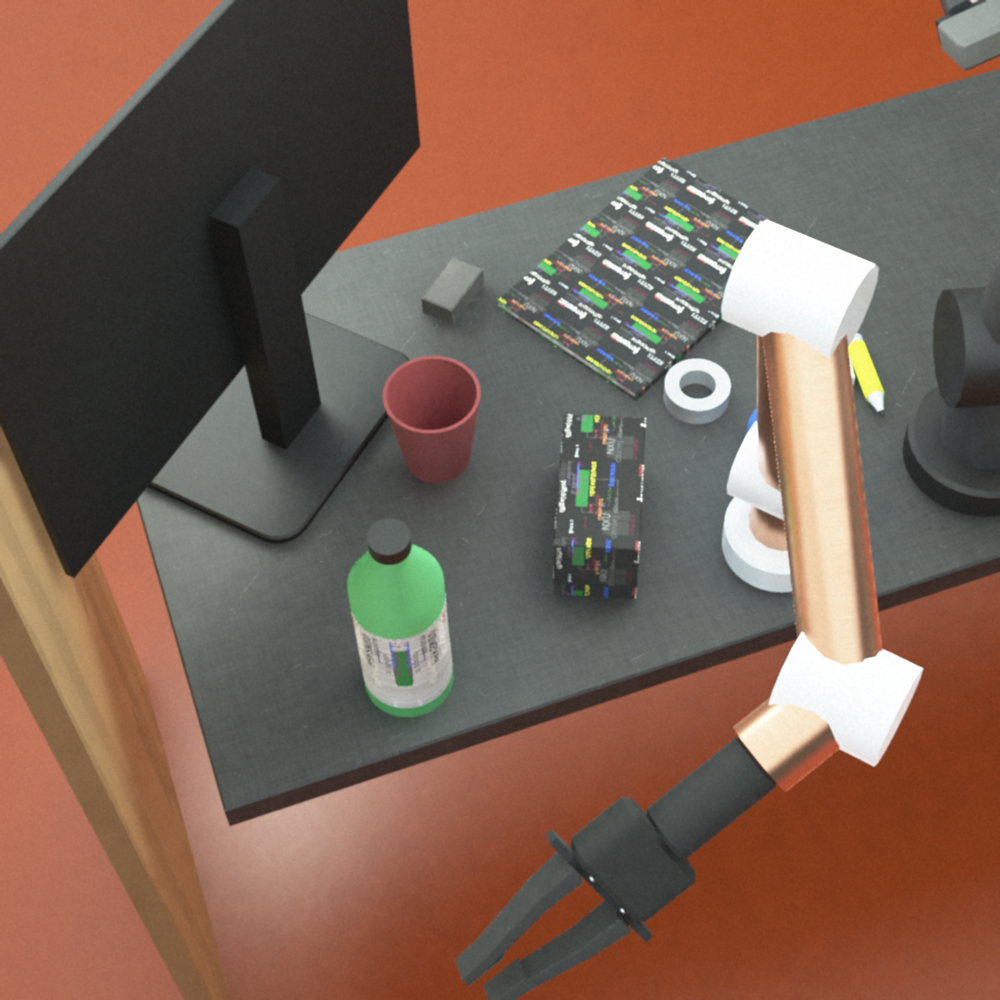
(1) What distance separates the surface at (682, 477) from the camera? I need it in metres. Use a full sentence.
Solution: The z-distance from the camera to the surface at (682, 477) is 1.46 meters.
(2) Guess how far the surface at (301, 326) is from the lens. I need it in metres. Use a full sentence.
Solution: The estimated depth of the surface at (301, 326) from the camera is 1.41 meters.
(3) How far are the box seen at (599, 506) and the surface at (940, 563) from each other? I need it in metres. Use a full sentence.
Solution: Taking depth into account, the box seen at (599, 506) and the surface at (940, 563) are 0.28 meters apart.
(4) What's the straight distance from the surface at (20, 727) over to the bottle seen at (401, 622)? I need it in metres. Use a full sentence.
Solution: The distance from the surface at (20, 727) to the bottle seen at (401, 622) is 0.97 meters.
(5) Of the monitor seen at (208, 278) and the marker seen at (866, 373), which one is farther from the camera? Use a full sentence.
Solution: Out of the marker seen at (866, 373) and the monitor seen at (208, 278), the one further from the camera is the marker.
